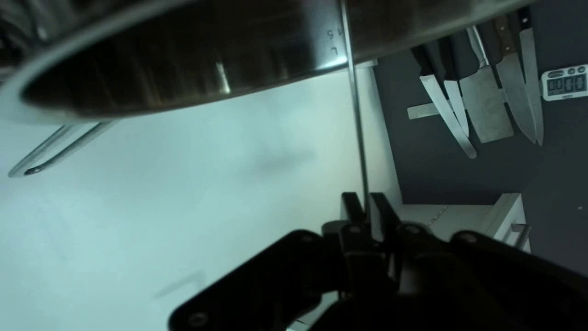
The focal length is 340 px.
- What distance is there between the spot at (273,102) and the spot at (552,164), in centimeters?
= 62.8
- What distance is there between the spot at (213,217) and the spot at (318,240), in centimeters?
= 48.1
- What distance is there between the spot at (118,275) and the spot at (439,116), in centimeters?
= 79.2
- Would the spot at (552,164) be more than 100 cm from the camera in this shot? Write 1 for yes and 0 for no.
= 0
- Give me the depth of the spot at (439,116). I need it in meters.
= 0.873
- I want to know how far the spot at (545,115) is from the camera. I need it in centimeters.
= 72.1
